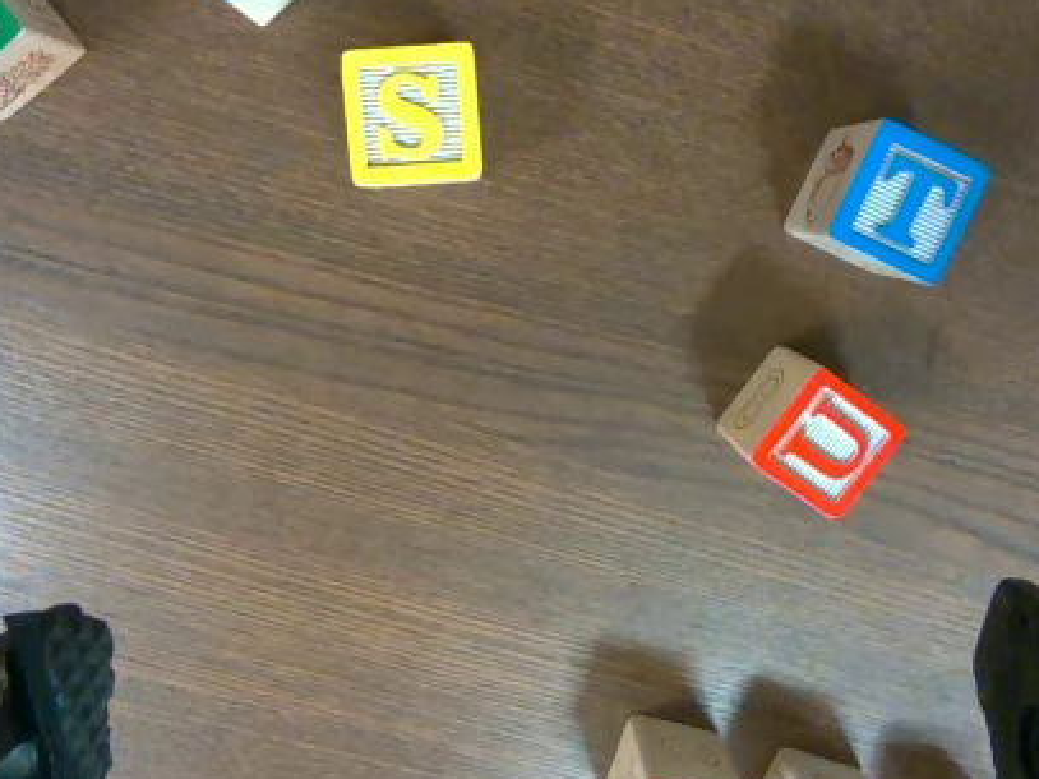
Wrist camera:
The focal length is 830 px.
<question>Give the depth of the cube at (889, 197) relative to the camera. No need to be exact. Reply in plain English.</question>
<answer>Its depth is about 0.20 metres.</answer>
<question>the cube at (889, 197) how wide
No need to be exact. Reply in plain English.</question>
<answer>It measures about 0.04 metres.</answer>
